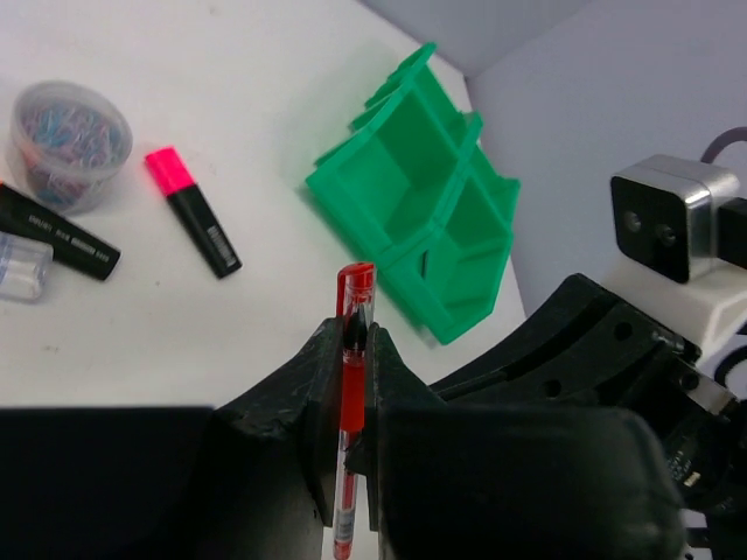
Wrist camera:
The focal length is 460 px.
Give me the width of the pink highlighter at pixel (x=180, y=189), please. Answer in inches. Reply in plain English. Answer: About 0.9 in across.
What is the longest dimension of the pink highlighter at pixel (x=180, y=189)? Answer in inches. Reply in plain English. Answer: I make the pink highlighter at pixel (x=180, y=189) about 4.0 in.
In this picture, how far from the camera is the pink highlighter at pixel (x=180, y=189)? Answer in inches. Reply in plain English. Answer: Close to 13.2 in.
